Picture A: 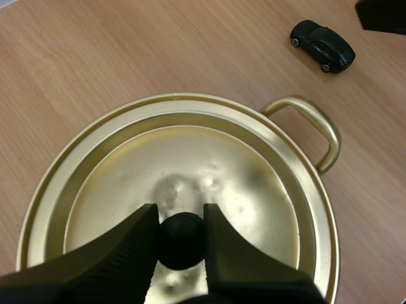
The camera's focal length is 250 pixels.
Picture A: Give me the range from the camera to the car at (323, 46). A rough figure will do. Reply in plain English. It's roughly 24 centimetres from the lens.
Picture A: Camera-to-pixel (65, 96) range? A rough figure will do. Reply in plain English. Somewhere near 23 centimetres.
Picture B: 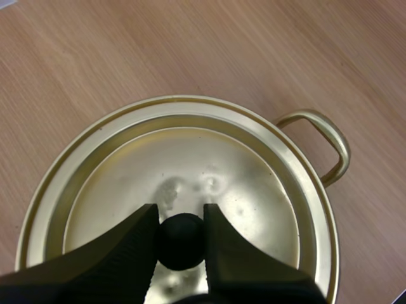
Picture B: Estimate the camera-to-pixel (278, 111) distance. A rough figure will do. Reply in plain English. Close to 25 centimetres.
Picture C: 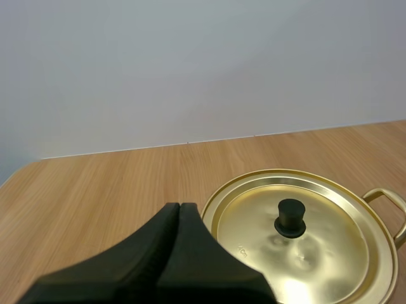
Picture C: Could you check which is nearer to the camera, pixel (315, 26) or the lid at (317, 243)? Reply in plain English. That would be the lid at (317, 243).
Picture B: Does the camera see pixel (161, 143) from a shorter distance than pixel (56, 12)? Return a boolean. true
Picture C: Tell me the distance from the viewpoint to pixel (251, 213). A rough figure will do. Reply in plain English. Roughly 25 centimetres from the viewpoint.
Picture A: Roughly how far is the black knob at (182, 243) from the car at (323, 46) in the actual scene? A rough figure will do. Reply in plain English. Looks like 23 centimetres.
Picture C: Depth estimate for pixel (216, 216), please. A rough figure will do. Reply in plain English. The depth is 25 centimetres.
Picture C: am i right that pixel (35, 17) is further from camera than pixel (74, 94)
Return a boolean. false
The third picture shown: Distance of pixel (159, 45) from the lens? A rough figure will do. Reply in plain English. 39 centimetres, roughly.
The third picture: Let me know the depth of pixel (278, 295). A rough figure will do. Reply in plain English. Estimated at 19 centimetres.
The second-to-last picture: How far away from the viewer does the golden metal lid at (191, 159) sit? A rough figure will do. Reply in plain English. It's about 17 centimetres away.
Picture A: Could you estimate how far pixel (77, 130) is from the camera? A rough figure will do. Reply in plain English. 22 centimetres or so.
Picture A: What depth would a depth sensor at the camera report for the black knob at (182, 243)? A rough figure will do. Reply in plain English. I'd estimate 11 centimetres.
